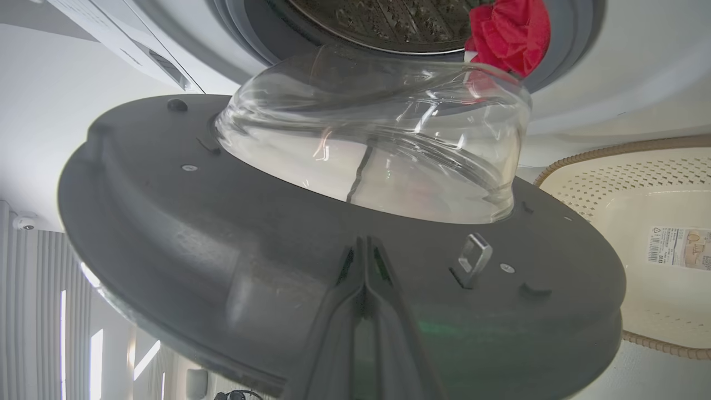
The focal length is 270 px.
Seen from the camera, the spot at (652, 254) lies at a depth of 37.9 centimetres.
